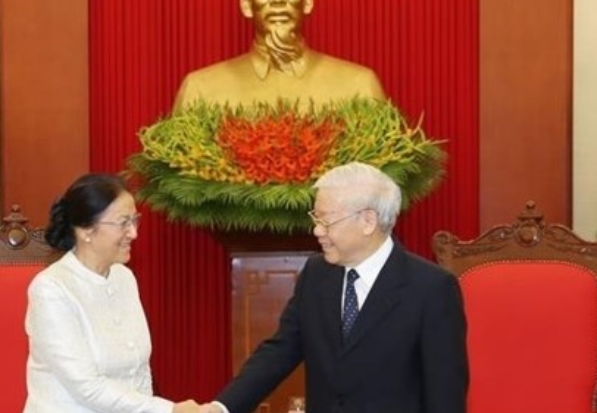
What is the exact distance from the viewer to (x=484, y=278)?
442 cm

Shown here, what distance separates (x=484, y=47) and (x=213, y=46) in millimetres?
1362

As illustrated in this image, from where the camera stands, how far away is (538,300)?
14.3ft

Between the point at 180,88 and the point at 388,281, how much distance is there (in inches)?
144

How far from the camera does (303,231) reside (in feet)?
16.3

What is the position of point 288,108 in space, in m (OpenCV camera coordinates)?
(-0.04, -0.37, 5.12)

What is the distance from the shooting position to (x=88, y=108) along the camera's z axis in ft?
22.3

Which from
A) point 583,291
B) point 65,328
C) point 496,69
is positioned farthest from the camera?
point 496,69

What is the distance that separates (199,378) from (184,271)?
559 mm

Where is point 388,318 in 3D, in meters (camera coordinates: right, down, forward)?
(0.19, 0.23, 2.81)

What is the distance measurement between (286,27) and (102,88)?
48.1 inches

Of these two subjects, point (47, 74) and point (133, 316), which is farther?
point (47, 74)

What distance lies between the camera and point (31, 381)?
2856 mm

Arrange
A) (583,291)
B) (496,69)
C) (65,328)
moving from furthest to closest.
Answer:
(496,69)
(583,291)
(65,328)

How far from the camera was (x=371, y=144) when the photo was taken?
15.7 feet

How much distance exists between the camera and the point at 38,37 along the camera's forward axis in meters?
6.78

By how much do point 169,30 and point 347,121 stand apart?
2356mm

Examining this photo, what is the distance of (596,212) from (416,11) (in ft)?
4.53

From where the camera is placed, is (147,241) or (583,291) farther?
(147,241)

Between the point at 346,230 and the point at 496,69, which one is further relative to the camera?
the point at 496,69

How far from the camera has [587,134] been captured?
23.1 ft

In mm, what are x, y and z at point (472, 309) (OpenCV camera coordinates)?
(563, 332, 4402)

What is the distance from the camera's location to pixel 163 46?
6.95 m
